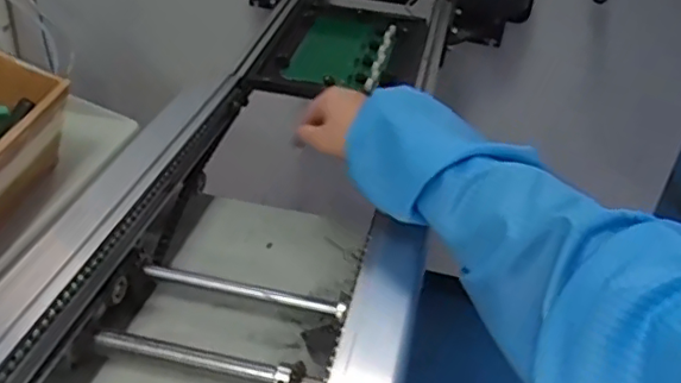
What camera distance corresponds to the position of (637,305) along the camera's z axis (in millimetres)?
338

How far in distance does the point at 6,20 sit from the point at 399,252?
1.305 m

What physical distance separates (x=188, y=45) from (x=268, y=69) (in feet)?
1.967

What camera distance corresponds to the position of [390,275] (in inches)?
20.26

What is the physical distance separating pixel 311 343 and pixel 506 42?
86.7 cm

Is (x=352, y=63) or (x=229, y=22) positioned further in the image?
(x=229, y=22)

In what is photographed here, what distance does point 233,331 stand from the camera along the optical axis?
2.012 ft

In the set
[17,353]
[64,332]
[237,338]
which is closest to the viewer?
[17,353]

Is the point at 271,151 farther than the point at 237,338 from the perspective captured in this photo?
Yes

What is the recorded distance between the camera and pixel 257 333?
24.07 inches

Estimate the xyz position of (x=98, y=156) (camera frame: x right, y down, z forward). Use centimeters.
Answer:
(-22.8, -3.3, 63.1)

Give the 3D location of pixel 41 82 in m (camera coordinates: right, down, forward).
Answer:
(-0.254, -0.092, 0.569)

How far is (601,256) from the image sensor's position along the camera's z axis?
38.1 cm

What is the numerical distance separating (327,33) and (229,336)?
0.469 metres

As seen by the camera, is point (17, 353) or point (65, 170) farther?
point (65, 170)

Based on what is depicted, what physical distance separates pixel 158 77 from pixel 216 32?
8.07 inches

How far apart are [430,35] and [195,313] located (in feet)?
1.752

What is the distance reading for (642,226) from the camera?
40.4 centimetres

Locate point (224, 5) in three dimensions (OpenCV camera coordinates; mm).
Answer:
(-223, -356, 1280)

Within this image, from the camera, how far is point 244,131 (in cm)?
132.3

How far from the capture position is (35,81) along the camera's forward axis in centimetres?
57.1

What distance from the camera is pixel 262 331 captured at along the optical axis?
614 mm

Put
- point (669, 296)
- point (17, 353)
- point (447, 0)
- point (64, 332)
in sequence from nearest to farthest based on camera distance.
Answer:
point (669, 296), point (17, 353), point (64, 332), point (447, 0)
